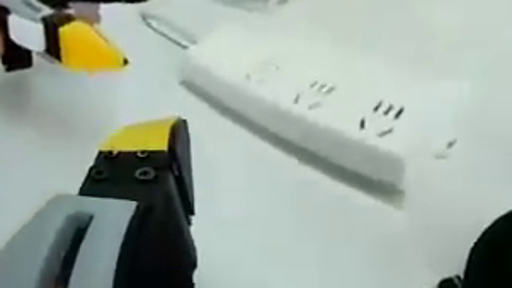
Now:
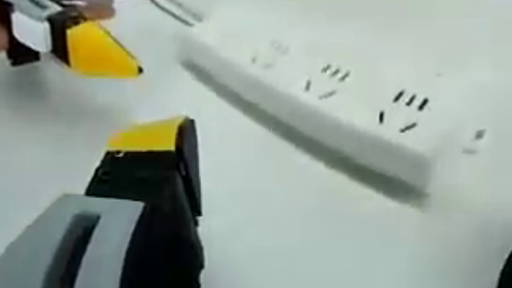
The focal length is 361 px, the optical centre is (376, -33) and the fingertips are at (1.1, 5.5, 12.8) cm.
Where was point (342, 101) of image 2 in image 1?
[327, 111]
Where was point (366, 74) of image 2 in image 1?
[350, 88]
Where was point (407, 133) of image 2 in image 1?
[385, 137]
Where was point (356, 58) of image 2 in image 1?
[341, 75]
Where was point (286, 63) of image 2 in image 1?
[276, 80]
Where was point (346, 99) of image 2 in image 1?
[330, 110]
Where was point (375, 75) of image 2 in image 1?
[357, 89]
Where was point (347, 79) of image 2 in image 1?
[332, 92]
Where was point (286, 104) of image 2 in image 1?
[274, 115]
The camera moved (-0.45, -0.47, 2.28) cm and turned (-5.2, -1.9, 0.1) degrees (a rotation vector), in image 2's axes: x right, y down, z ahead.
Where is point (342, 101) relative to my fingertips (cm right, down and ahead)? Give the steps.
In image 1: (327, 111)
Lens distortion: too large to triangulate
Depth ~ 16.5 cm
Right of the camera ~ -1.6 cm
Down from the camera ~ 6.4 cm
Offset = (right, down, depth) - fingertips = (-1.6, 6.4, 16.5) - (1.1, 5.5, 12.8) = (-2.7, 0.9, 3.7) cm
Between the fingers? no
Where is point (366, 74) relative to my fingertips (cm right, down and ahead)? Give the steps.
In image 1: (350, 88)
Lens distortion: too large to triangulate
Depth ~ 18.5 cm
Right of the camera = (x - centre x) * depth / focal length = (366 - 376) * 18.5 / 361 = -0.5 cm
Down from the camera = (y - centre y) * depth / focal length = (74 - (-33)) * 18.5 / 361 = 5.5 cm
Offset = (right, down, depth) - fingertips = (-0.5, 5.5, 18.5) - (1.1, 5.5, 12.8) = (-1.6, 0.0, 5.7) cm
Between the fingers? no
